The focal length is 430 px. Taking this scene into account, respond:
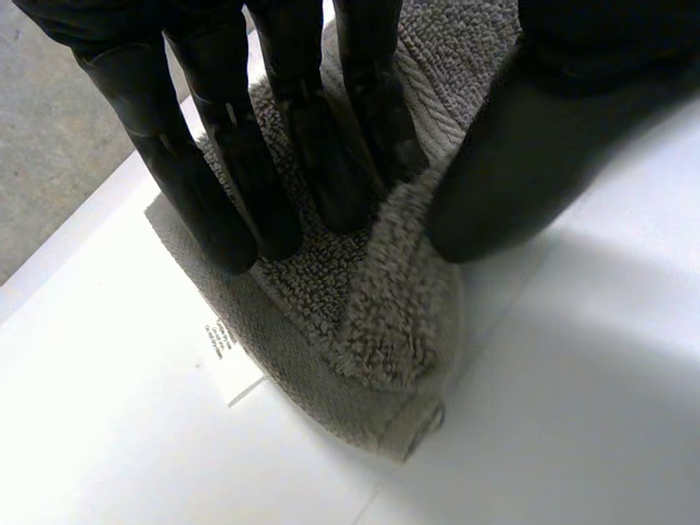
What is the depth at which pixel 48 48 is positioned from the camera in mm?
456

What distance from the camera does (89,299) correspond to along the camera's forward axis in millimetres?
278

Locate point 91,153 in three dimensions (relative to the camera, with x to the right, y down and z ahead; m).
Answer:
(-0.309, -0.134, 0.506)

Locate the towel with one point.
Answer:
[383,329]

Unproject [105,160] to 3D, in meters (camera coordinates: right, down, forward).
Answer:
(-0.298, -0.129, 0.517)

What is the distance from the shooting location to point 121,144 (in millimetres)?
522

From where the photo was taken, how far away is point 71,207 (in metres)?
0.510

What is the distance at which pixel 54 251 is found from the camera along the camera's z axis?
1.447 feet

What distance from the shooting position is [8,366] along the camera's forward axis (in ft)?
0.946

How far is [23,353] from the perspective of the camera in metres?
0.286

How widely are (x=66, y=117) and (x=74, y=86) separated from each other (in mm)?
36

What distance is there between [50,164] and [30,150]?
0.076ft

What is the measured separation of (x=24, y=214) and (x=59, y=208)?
0.114ft

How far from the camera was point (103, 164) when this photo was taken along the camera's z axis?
516 millimetres

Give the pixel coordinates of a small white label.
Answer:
[228,354]
